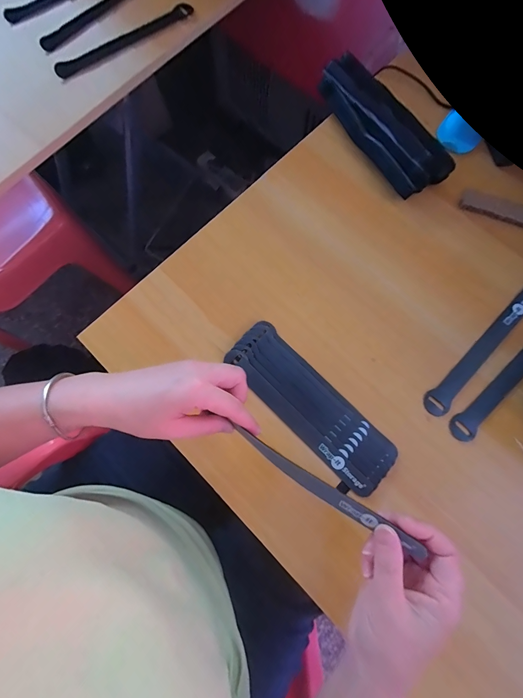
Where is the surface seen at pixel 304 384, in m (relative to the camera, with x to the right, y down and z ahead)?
(0.045, 0.038, 0.341)

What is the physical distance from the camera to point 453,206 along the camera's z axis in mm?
415

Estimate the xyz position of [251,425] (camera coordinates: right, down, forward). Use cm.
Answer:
(-0.9, 6.6, 27.8)

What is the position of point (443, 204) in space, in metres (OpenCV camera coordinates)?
(0.234, -0.185, 0.415)

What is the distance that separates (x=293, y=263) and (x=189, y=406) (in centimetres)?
24.0

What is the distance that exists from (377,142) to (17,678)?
56.1 cm

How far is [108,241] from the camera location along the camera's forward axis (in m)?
0.885

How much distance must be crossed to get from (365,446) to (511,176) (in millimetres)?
419

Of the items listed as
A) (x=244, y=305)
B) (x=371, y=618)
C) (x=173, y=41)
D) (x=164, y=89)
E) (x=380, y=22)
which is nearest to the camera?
(x=371, y=618)

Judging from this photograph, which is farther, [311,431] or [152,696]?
[311,431]

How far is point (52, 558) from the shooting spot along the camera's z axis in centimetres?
17.3

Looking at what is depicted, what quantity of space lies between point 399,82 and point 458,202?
0.217 m

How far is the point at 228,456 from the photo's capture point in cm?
37.8

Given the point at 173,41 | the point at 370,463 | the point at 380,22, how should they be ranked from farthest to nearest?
the point at 380,22 → the point at 173,41 → the point at 370,463

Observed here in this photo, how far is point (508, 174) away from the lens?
17.25 inches

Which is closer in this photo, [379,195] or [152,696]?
[152,696]

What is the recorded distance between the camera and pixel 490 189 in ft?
1.386

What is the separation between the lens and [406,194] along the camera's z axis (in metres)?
0.410

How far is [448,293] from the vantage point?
0.387 metres

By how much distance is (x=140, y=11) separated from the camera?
45.9cm

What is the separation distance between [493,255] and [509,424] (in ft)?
1.100

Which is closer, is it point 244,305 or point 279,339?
point 279,339

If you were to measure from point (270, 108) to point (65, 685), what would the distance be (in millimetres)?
1276
